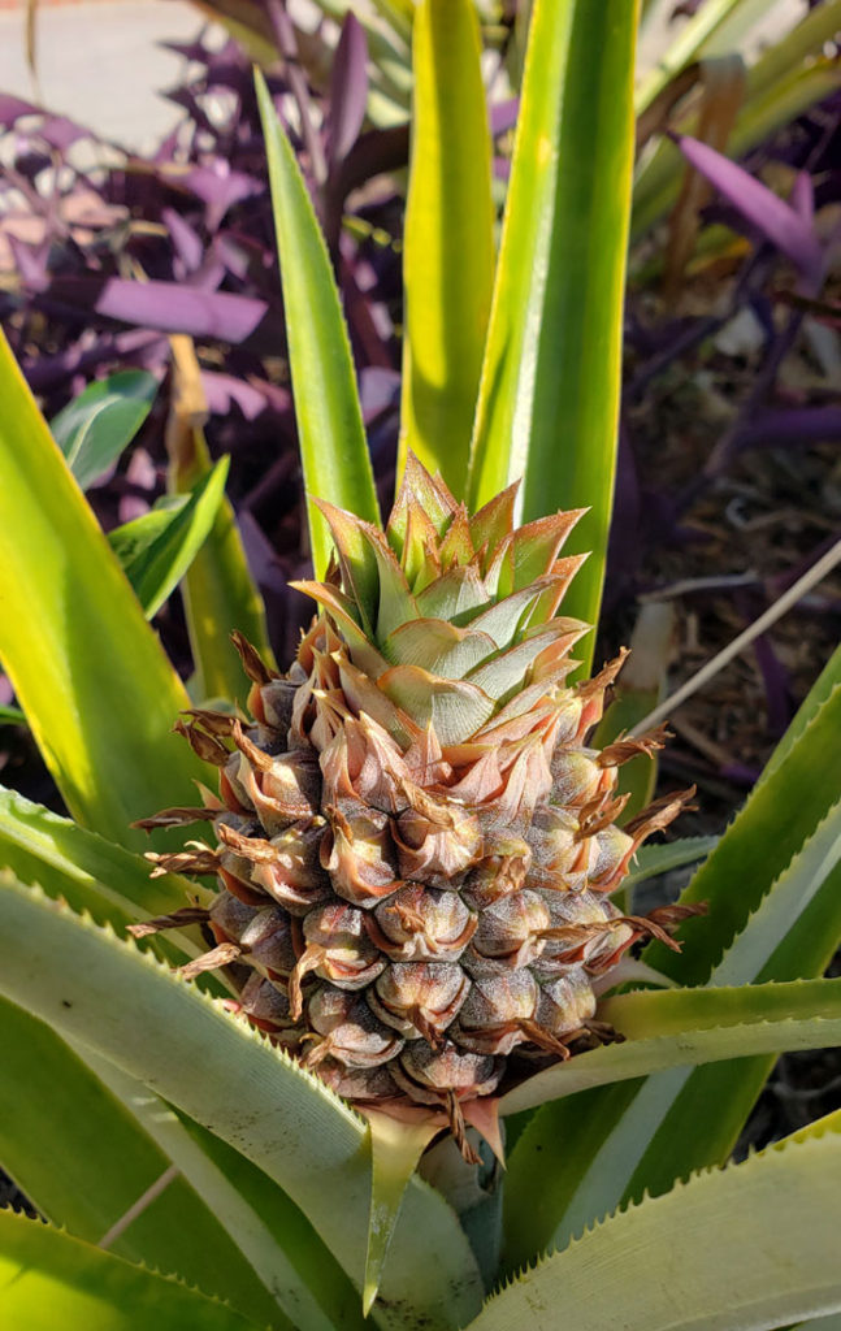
Between the pineapple located at (x=424, y=815) and the purple leaf located at (x=172, y=310), what's closest to the camera? Answer: the pineapple
Pixel (x=320, y=312) — depth? Answer: 45.4 cm
Tell me the distance between the camera and pixel (x=802, y=959). Answer: 40.9 cm
Estimate how far from the lens pixel (x=819, y=768) is. Answer: 40.1 cm
Distance of pixel (x=572, y=225) from camera < 100 cm? Write 1 for yes and 0 for no. Answer: 1
Based on this photo, what's the distance between the purple leaf located at (x=172, y=310) and pixel (x=320, y=312)? Answer: 18.7 cm
Distance, the pineapple located at (x=424, y=815) to pixel (x=572, y=225)? Answer: 21.2 cm
